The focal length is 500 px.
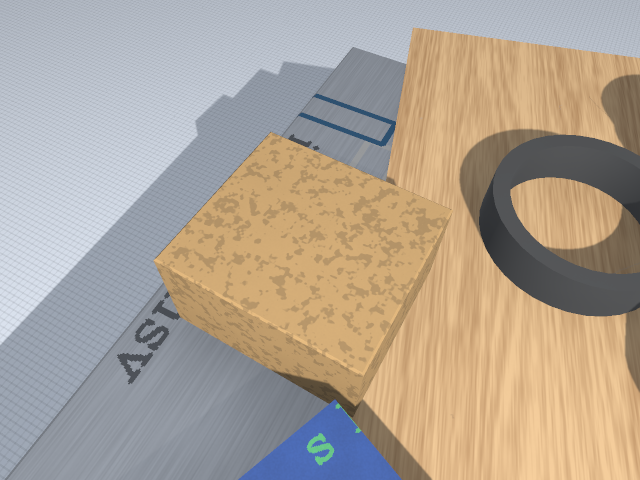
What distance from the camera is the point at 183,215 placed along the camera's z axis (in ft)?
3.530

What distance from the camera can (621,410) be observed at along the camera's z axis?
205 millimetres

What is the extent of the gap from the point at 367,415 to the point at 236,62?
1321 mm

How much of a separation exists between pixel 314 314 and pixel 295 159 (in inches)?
2.88

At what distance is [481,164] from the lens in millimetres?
282

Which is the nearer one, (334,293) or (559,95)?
(334,293)

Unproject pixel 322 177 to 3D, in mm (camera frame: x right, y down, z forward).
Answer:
(1, -26, 209)

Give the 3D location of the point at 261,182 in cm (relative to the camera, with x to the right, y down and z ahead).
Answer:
(-2.4, -2.4, 20.7)

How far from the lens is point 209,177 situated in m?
1.138

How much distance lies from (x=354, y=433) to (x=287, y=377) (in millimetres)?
47

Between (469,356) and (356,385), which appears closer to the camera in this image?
(356,385)

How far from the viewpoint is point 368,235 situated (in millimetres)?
193

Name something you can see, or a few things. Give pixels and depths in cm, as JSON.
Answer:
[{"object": "box", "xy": [305, 266], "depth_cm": 18.4}]

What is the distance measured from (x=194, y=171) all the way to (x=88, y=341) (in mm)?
434

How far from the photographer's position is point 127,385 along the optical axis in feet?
0.686

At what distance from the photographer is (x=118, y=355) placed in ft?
0.710

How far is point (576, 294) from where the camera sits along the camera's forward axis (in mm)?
218

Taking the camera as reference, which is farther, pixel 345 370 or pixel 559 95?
pixel 559 95
